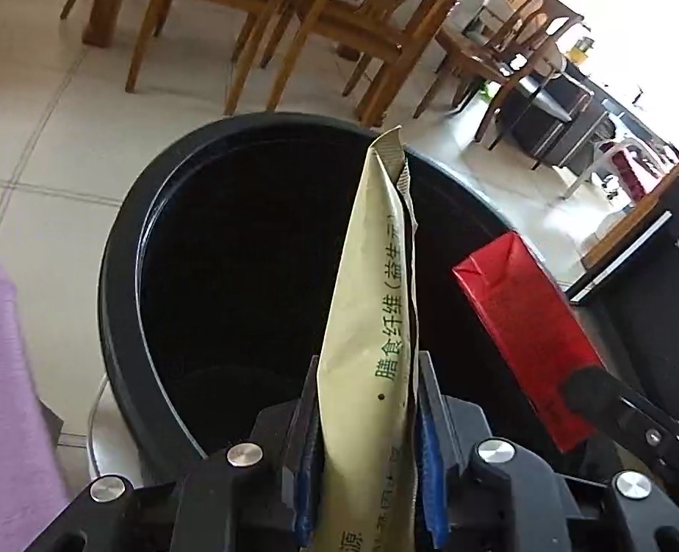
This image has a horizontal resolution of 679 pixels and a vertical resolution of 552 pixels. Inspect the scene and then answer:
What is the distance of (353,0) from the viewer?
5.176ft

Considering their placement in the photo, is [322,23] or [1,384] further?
[322,23]

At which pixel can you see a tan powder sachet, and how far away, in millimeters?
(373,370), 99 millimeters

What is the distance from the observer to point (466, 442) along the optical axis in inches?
3.32

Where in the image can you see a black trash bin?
[123, 296]

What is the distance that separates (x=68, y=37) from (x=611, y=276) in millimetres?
2579

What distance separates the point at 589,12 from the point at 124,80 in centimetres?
377.3

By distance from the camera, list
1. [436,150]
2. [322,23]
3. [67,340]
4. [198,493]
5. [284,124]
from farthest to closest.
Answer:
[436,150] → [322,23] → [67,340] → [284,124] → [198,493]

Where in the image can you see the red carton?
[528, 340]

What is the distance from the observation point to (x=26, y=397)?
0.101 meters

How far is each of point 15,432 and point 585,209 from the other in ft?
11.329

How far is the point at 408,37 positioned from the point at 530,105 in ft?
4.323

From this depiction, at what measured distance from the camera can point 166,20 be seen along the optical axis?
6.054 ft

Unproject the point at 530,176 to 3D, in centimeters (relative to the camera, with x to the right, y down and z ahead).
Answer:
(126.6, -66.4, 279.4)

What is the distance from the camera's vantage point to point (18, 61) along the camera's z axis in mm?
1226

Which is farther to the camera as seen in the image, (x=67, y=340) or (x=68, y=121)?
(x=68, y=121)

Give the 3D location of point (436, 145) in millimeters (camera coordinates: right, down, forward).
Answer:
(522, -707, 2351)

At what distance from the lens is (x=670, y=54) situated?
10.869 ft

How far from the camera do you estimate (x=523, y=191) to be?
2539 millimetres

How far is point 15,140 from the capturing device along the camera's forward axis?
104.0 cm
